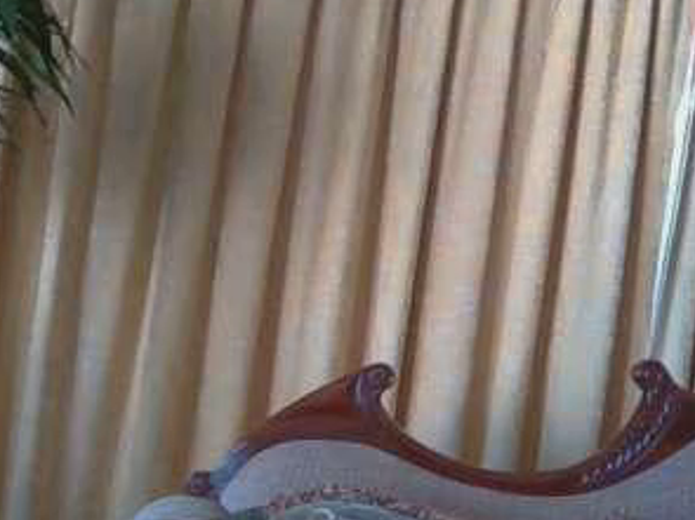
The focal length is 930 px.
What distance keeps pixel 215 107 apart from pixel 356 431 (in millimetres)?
1004

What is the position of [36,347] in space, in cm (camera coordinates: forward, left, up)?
(238.0, 76.7, -21.9)

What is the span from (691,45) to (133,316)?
1611 mm

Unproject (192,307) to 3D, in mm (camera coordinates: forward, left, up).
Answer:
(2428, 393, -123)

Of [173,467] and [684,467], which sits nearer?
[684,467]

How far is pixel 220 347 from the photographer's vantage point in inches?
95.18

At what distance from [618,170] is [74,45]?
1408mm

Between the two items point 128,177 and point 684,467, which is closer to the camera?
point 684,467

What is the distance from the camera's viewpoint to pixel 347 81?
2.425 meters

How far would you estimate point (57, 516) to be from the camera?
2386 mm

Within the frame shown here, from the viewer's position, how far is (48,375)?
2.381m

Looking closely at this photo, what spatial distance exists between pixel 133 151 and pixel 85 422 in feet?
2.287

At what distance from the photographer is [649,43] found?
7.848 ft

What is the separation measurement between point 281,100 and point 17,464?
3.704 feet

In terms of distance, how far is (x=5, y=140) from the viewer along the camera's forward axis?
2427 mm

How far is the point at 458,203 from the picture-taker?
2.388 meters

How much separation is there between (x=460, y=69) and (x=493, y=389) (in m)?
0.834

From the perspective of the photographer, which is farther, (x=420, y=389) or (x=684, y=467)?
(x=420, y=389)

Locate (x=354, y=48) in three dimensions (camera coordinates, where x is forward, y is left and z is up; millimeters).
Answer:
(2428, -23, 543)

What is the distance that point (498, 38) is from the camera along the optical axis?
7.898 ft

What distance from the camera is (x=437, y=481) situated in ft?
5.906
